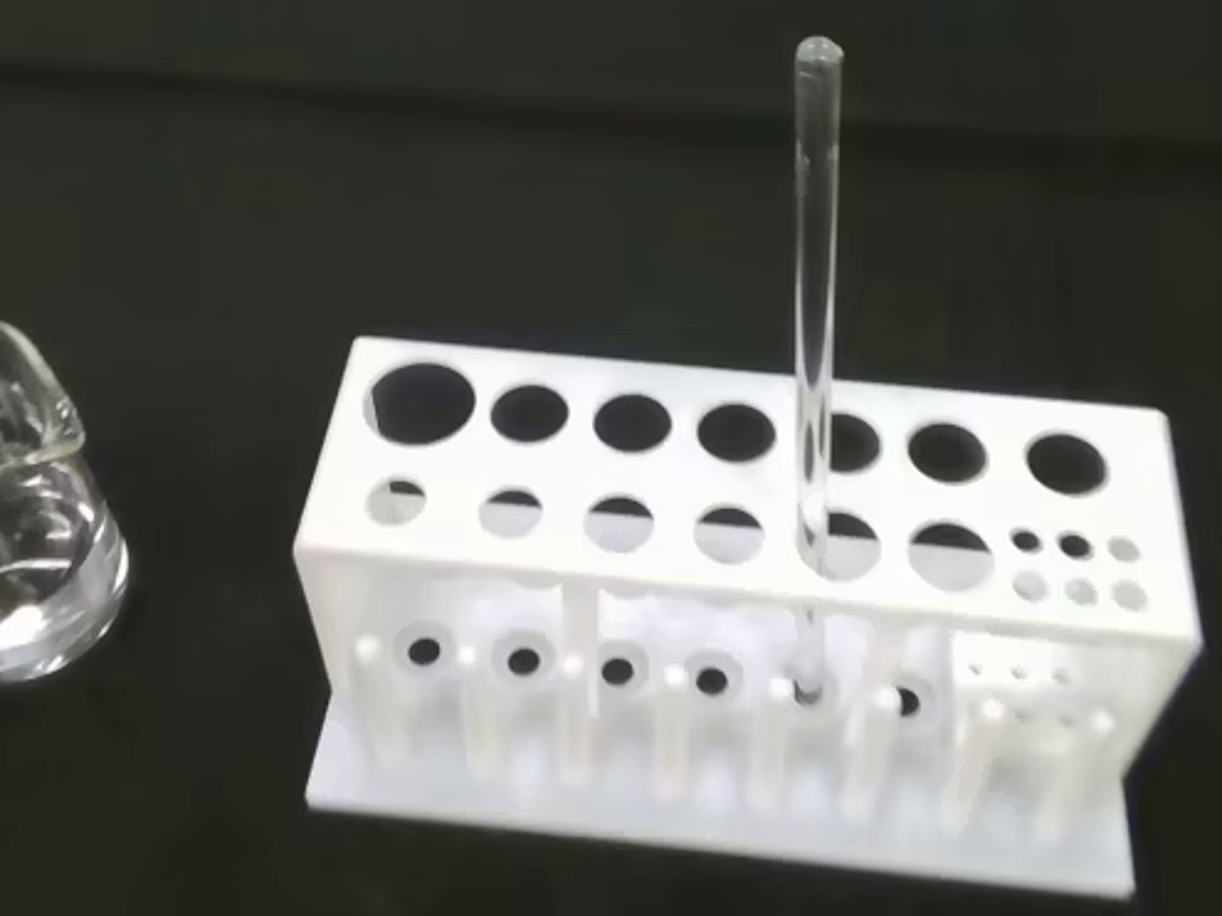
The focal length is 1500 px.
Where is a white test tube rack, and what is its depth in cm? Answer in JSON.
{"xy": [583, 712], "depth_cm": 40.0}
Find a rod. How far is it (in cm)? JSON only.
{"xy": [818, 58], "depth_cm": 26.7}
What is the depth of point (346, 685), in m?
0.436
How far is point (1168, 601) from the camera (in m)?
0.376
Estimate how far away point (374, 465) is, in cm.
40.0
